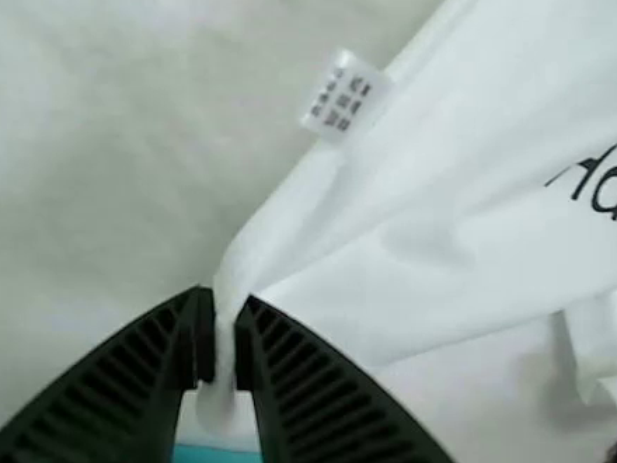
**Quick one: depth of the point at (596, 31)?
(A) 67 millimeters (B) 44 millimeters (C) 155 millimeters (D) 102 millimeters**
(C) 155 millimeters

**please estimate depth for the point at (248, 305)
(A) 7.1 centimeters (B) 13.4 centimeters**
(B) 13.4 centimeters

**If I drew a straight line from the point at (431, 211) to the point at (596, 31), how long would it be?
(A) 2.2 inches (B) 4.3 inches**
(A) 2.2 inches

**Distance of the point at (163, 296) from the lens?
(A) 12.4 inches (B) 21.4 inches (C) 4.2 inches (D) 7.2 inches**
(D) 7.2 inches

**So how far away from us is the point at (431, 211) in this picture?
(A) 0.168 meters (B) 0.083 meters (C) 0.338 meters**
(A) 0.168 meters

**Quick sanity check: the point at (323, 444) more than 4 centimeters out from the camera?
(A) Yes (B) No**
(A) Yes

